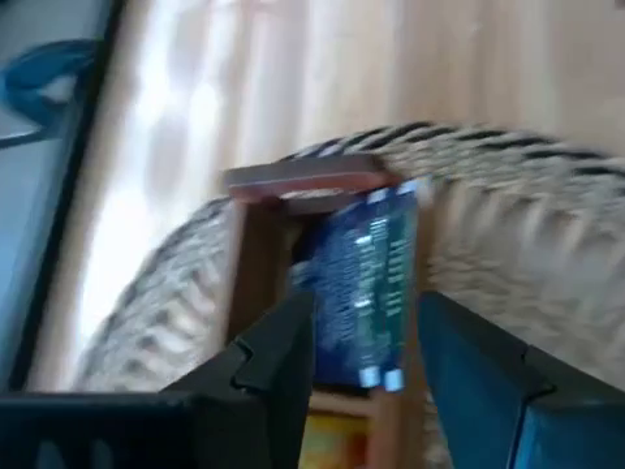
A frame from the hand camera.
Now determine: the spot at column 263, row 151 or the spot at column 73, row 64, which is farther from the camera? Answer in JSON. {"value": "spot at column 73, row 64"}
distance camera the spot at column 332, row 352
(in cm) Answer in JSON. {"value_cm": 15.2}
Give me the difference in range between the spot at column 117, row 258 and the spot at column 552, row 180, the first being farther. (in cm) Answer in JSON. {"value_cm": 10.4}
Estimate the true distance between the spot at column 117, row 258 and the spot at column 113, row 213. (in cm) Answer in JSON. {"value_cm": 3.6}
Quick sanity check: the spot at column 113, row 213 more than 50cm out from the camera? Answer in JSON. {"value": false}
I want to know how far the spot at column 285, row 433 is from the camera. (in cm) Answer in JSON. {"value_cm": 7.0}
